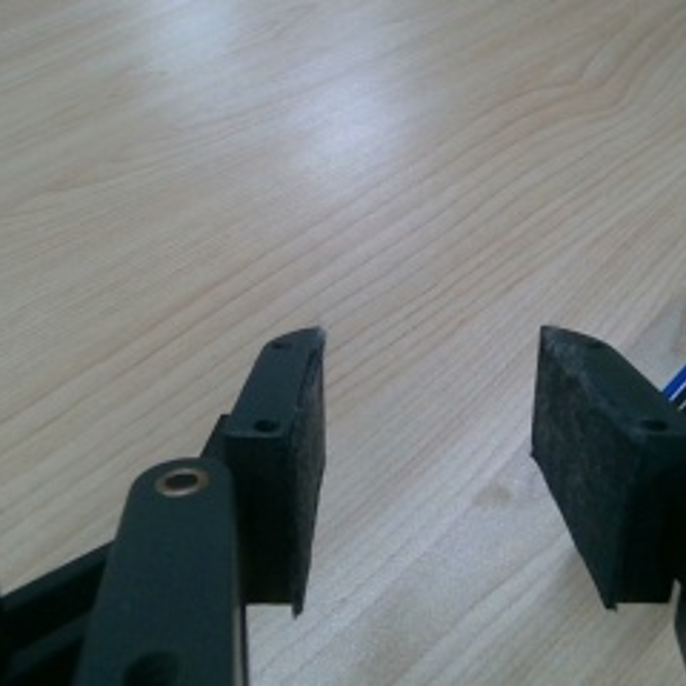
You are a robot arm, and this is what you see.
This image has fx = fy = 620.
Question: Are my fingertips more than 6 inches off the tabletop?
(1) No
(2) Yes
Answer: 1

